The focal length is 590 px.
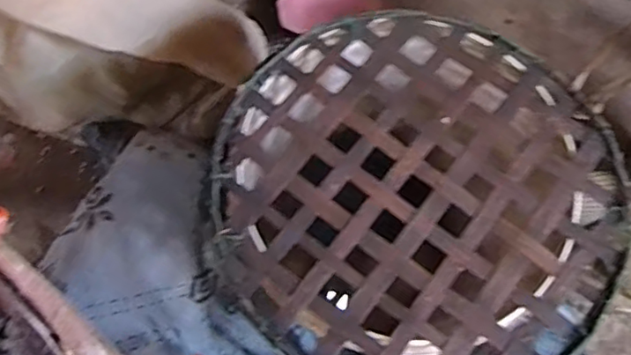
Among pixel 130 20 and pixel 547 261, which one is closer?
pixel 547 261

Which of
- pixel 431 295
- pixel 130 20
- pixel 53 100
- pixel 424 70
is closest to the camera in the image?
pixel 431 295

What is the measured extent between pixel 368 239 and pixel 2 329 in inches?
15.42

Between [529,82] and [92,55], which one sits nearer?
[529,82]

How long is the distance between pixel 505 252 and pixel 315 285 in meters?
0.17

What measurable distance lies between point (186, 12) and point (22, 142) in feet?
1.27

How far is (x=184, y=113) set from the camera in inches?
32.22

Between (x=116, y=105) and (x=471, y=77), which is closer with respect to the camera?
(x=471, y=77)

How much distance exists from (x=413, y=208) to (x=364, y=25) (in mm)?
178

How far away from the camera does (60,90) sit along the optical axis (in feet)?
2.37

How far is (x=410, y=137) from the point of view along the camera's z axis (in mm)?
537

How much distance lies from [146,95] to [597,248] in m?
0.57

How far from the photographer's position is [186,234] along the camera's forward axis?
1.858 ft

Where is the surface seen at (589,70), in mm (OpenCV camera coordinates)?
(400, -157, 918)

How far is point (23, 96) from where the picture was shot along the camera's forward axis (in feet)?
2.38

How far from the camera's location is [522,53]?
1.898 ft

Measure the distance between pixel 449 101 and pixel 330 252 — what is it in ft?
0.59

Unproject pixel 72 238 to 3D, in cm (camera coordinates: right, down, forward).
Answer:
(-25.6, 6.4, 60.3)

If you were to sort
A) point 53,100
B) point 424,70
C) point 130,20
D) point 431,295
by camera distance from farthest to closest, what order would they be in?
point 53,100
point 130,20
point 424,70
point 431,295

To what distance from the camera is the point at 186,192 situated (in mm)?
571

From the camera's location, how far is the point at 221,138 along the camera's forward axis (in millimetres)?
510

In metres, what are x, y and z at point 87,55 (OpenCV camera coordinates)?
(-0.264, -0.141, 0.674)

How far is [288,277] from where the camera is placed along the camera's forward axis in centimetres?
48.1
